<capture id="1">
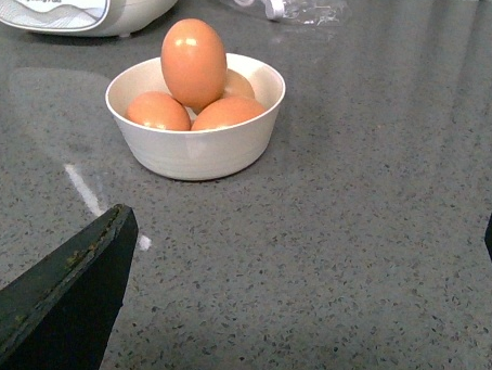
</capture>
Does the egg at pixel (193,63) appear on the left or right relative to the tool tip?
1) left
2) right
1)
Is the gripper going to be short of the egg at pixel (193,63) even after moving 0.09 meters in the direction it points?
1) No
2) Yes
2)
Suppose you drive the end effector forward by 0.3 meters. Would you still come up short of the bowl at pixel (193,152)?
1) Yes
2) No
2)
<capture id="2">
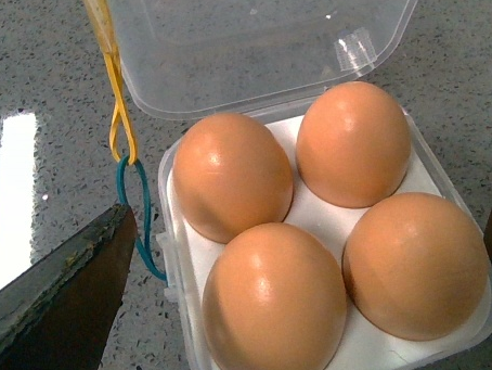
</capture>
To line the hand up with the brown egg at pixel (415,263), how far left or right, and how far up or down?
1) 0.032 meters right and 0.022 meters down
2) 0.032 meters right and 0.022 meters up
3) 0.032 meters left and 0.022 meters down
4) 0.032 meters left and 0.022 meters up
1)
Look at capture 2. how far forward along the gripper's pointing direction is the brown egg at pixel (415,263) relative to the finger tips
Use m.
0.006 meters
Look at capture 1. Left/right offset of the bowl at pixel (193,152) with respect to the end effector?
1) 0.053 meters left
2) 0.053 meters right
1)
